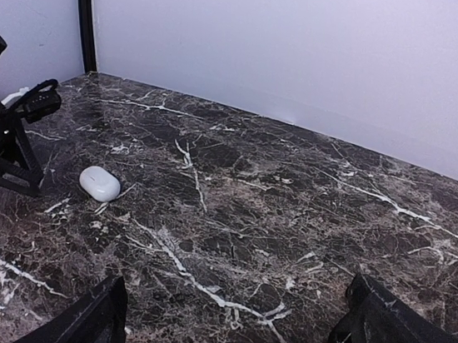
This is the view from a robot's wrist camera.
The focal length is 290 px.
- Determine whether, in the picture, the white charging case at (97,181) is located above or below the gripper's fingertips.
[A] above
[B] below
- [A]
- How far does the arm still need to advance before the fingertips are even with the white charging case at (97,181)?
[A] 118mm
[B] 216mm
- [B]
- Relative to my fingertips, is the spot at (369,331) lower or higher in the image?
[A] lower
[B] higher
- [A]
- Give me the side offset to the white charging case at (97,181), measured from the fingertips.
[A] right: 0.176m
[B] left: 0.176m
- [B]
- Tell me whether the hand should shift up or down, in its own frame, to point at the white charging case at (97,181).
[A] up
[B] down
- [B]
